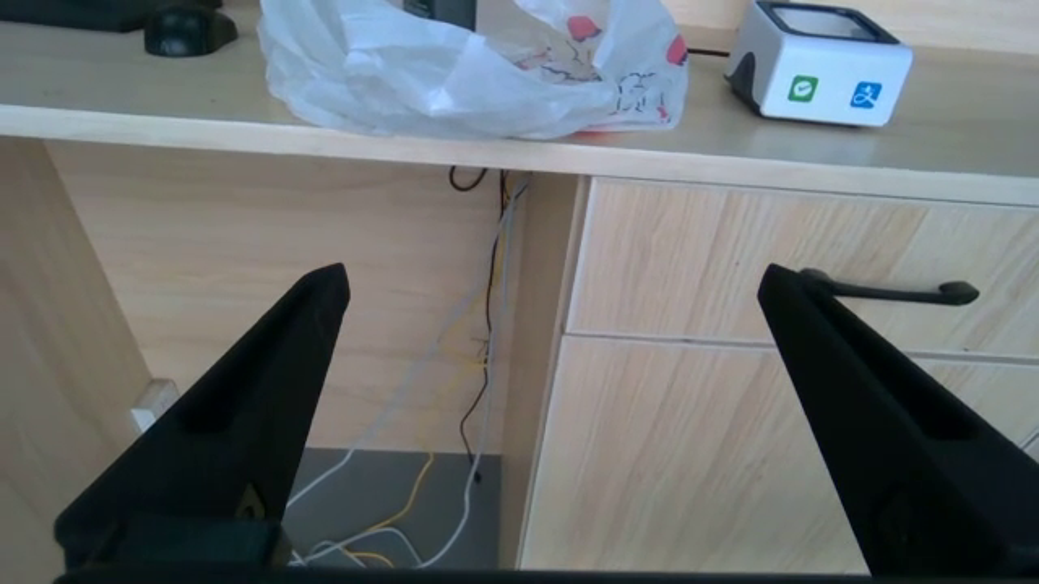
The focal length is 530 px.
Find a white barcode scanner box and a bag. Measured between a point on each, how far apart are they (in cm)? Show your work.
White barcode scanner box: pixel (820, 65), depth ≈ 36.5 cm
Bag: pixel (377, 70), depth ≈ 23.4 cm
Offset across the image ≈ 28.0 cm
Depth offset = 36.5 - 23.4 = 13.1 cm
Total distance = √(offset across the image² + depth offset²) = √(28.0² + 13.1²) = 30.9 cm
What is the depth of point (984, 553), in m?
0.067
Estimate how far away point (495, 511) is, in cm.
112.9
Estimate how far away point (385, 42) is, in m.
0.230
